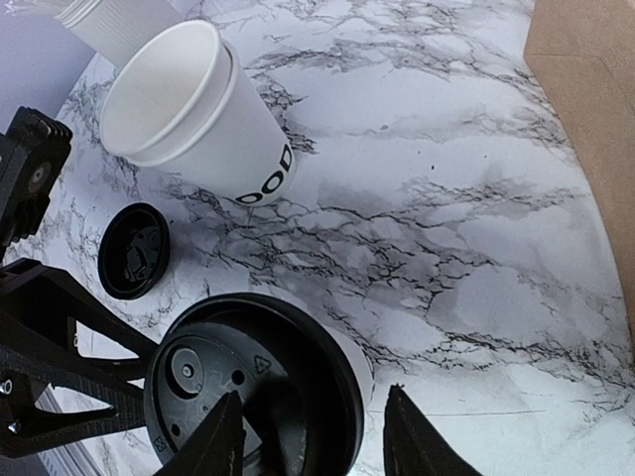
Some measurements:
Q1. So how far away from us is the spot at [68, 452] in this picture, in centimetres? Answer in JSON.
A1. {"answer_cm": 28.2}

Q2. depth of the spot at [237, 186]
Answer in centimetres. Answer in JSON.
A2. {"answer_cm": 21.7}

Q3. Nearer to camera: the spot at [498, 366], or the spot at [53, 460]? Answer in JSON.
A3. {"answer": "spot at [498, 366]"}

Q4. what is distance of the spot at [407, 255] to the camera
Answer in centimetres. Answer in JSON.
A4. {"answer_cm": 21.3}

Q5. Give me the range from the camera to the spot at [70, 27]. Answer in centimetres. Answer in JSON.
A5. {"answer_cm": 26.1}

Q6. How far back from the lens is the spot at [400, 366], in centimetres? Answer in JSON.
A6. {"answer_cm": 19.6}

